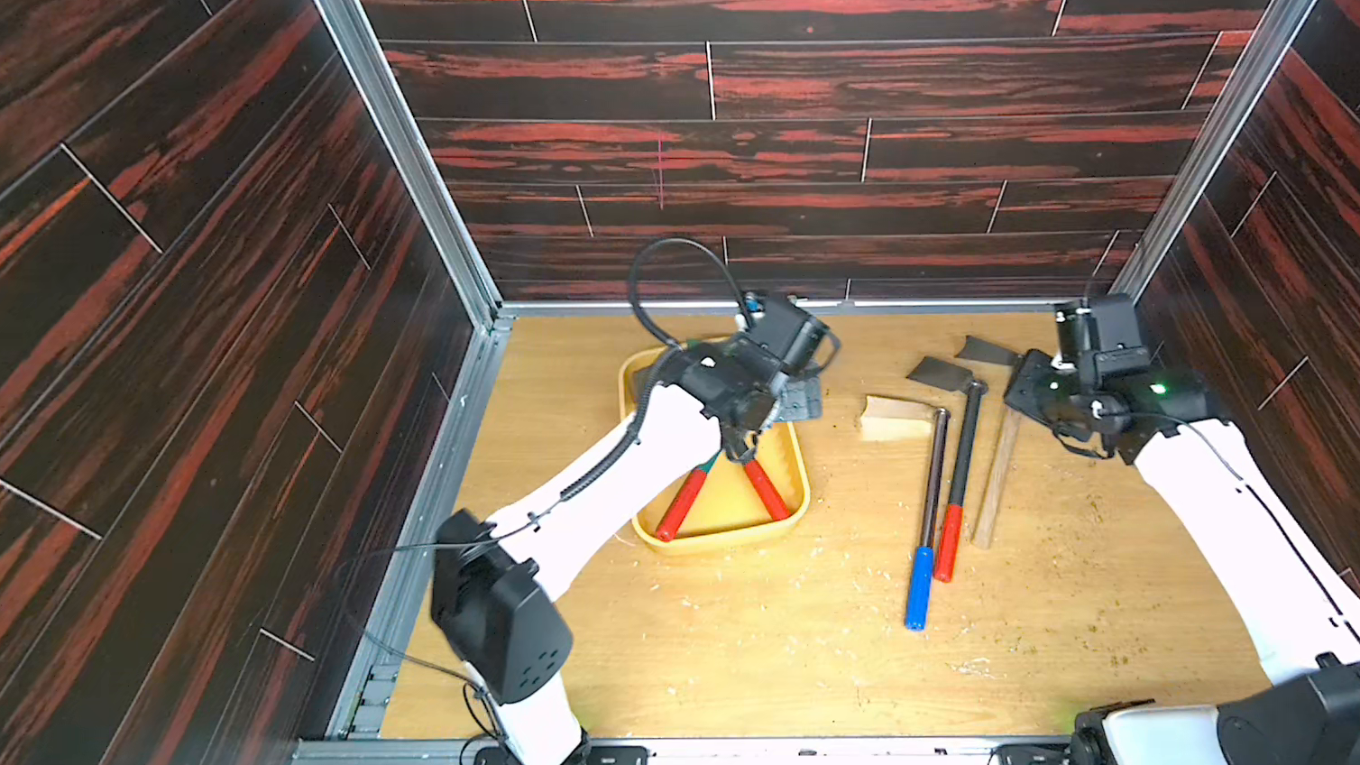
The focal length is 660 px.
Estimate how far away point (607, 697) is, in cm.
82.2
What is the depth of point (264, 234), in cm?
72.9
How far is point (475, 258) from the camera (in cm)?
117.9
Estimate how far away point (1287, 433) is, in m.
0.847
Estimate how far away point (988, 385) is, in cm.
110.0
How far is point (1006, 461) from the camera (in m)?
1.009
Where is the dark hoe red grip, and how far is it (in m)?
(925, 369), 1.069 m
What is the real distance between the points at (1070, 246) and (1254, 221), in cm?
28.4
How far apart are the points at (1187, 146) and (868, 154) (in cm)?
48.9
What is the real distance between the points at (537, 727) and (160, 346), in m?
0.485
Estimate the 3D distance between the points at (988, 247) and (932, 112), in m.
0.289
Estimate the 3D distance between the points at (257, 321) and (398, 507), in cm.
37.7
